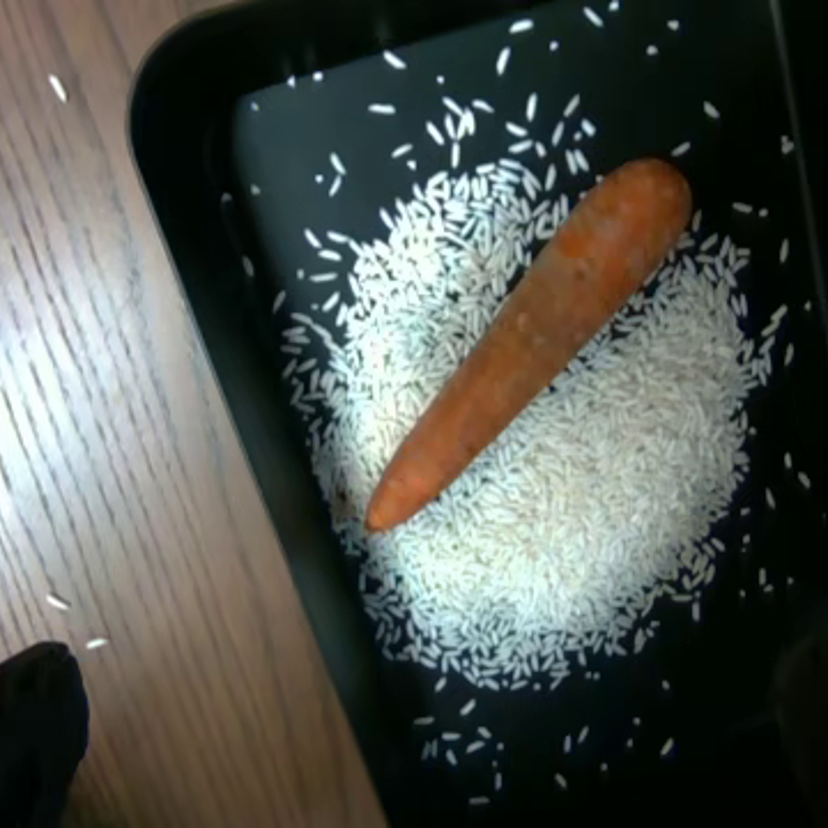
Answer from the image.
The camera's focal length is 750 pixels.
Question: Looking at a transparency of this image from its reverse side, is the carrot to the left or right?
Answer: left

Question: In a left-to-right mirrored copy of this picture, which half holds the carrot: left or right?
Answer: left

